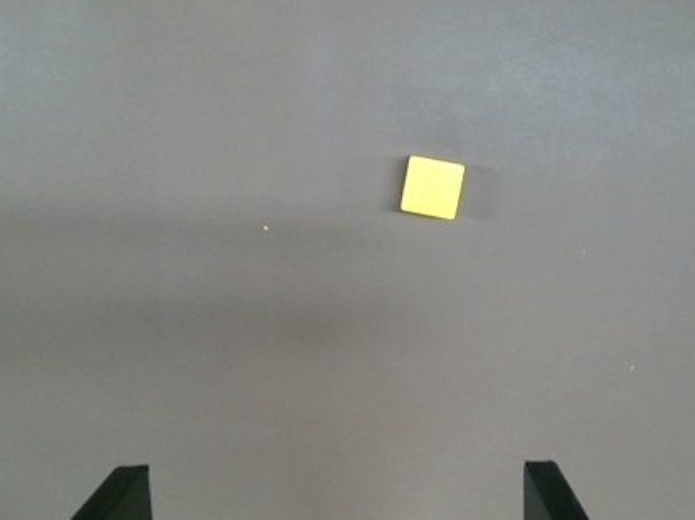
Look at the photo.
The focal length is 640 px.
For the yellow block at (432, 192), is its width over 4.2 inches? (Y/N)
N.
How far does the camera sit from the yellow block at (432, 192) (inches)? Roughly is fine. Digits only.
22
